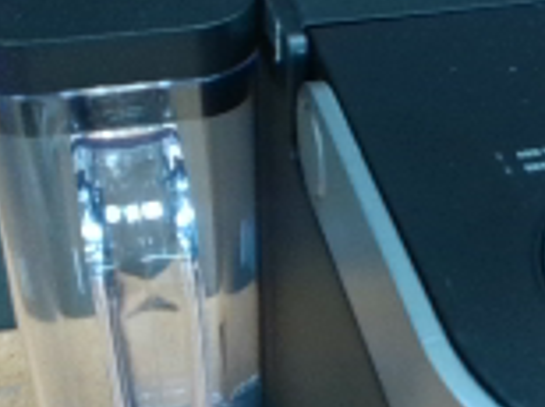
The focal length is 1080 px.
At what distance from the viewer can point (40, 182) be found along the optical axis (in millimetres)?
291

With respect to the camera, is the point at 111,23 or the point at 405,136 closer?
the point at 405,136

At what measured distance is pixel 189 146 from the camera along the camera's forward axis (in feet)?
0.959

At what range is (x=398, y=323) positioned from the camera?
20.3 cm

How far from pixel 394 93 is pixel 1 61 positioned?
96mm

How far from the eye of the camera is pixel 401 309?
0.653ft

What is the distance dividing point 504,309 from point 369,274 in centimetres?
3.5

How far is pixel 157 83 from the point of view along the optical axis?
0.279 meters

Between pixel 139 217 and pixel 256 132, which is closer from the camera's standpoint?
pixel 139 217

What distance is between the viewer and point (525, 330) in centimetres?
18.9

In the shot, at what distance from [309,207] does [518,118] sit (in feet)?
0.192

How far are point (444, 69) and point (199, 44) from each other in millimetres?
63

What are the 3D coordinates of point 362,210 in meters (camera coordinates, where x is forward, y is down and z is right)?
(0.219, 0.001, 0.018)

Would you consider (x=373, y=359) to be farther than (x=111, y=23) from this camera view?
No

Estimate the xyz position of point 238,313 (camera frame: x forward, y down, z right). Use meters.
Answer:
(0.337, 0.034, -0.010)

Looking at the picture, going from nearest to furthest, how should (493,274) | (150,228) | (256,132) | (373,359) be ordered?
(493,274)
(373,359)
(150,228)
(256,132)

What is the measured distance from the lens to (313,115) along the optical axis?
0.824ft

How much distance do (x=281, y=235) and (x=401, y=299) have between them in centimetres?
11.4

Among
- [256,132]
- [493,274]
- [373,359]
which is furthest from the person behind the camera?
[256,132]

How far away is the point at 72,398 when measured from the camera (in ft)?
1.154

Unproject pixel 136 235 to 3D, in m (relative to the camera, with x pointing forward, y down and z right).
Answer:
(0.272, 0.008, -0.033)

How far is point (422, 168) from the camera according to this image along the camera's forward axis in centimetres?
22.6

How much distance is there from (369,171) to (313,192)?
0.036m
